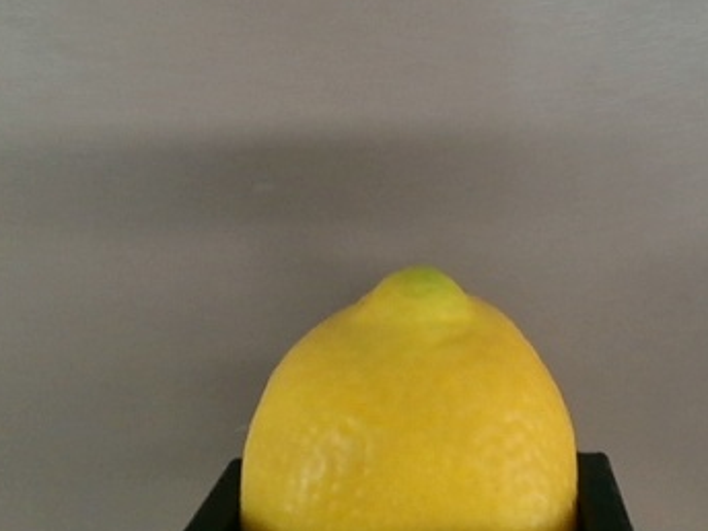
What's the range from the camera to the surface at <223, 138>? 25.7 centimetres
what's the real distance the lemon at <410, 499> to the surface at <83, 62> 19.6 centimetres
Please tell me the depth of the surface at <83, 62> as seen from the camera. 26.1 centimetres
Guess how far the lemon at <410, 499> is from the lens. 11.9 centimetres
What is the distance between the camera and the surface at <418, 256>? 25.2 centimetres
If I'm looking through this camera, how far away is the surface at <383, 499>? 12.0 centimetres
If you measured straight from the surface at <499, 400> to the surface at <383, 499> with a ruler, what would you get? 2.3 centimetres
